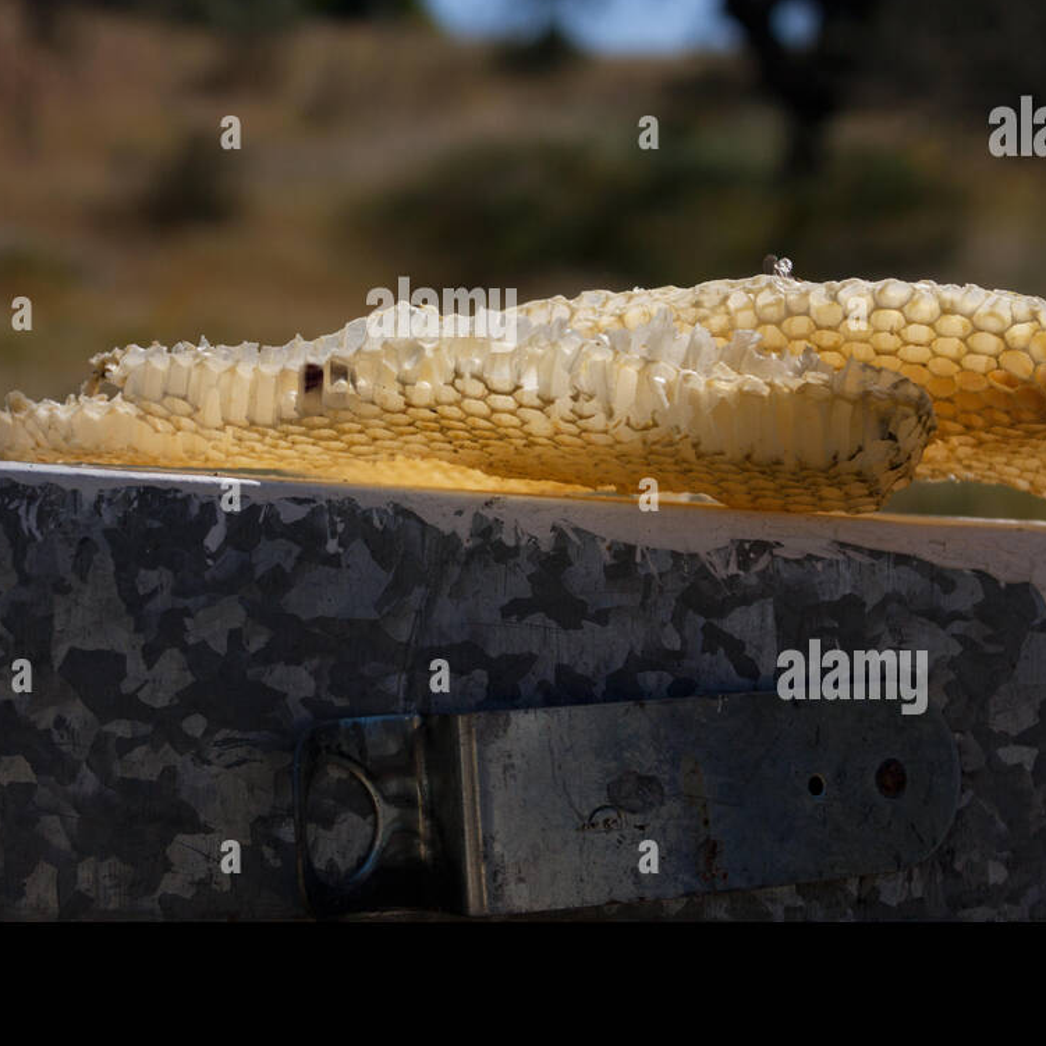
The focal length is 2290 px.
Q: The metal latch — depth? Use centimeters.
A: 36.7 centimeters
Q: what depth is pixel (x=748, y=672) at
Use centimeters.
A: 37.2 centimeters
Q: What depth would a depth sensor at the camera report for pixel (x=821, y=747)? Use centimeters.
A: 37.0 centimeters
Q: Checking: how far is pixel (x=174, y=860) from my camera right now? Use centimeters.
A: 36.9 centimeters
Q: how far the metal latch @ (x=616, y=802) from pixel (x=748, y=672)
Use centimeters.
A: 3.0 centimeters
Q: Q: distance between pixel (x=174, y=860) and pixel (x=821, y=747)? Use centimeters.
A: 10.6 centimeters
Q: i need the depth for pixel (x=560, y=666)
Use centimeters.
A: 37.1 centimeters
